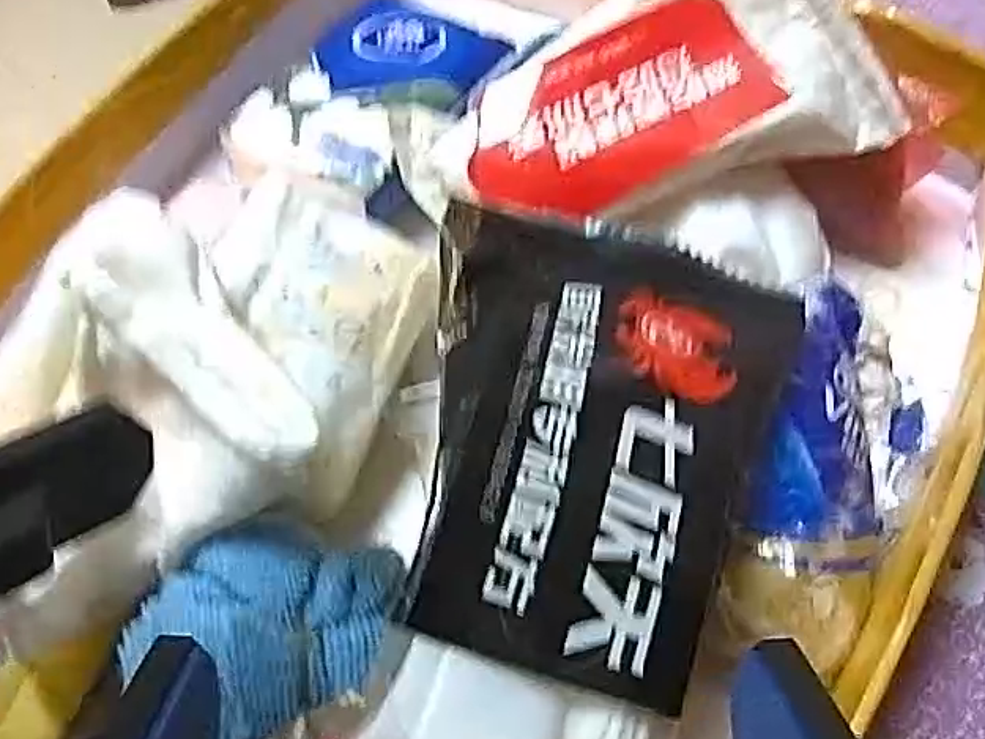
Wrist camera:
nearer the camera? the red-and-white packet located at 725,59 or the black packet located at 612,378 I'd say the black packet.
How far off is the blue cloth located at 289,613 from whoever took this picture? Estimated at 172 mm.
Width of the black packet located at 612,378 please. That'd be about 52 mm.
